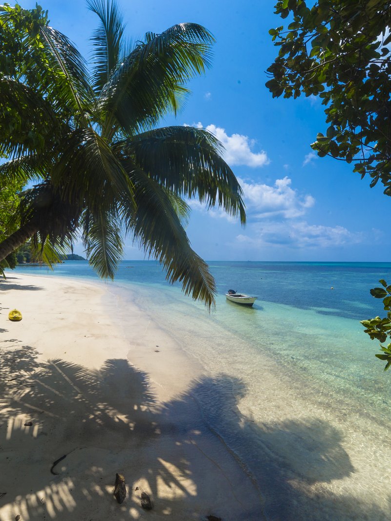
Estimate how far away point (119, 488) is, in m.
3.004
